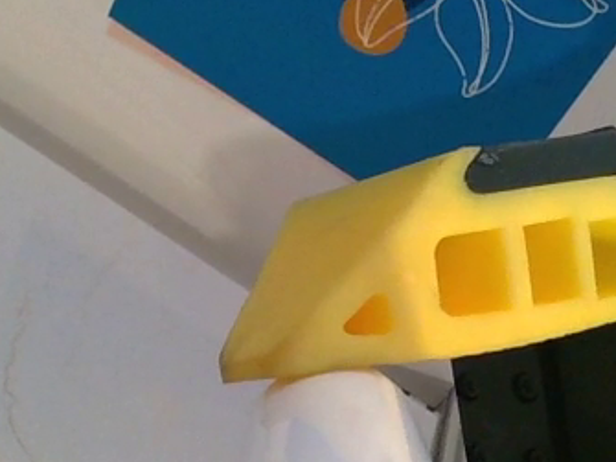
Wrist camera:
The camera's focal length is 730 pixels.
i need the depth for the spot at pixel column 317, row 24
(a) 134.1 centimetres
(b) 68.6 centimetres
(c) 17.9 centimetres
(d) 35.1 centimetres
b

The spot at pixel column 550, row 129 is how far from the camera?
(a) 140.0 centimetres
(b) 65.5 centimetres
b

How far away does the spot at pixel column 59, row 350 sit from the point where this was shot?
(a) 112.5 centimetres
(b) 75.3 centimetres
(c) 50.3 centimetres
c

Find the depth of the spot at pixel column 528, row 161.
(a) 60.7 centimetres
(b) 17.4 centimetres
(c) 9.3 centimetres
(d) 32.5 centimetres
c

